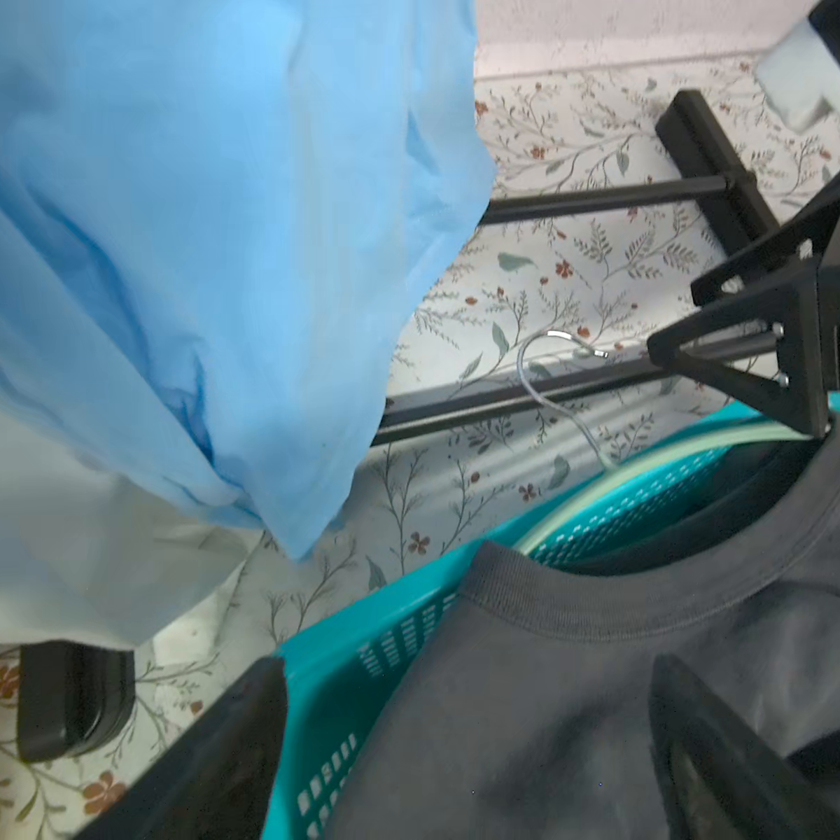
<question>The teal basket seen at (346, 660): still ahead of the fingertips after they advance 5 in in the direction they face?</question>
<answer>Nope.</answer>
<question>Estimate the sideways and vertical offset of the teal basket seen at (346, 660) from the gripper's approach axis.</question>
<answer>Left 2.1 in, then down 3.0 in.</answer>
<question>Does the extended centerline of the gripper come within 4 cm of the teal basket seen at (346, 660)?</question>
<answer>Nope.</answer>
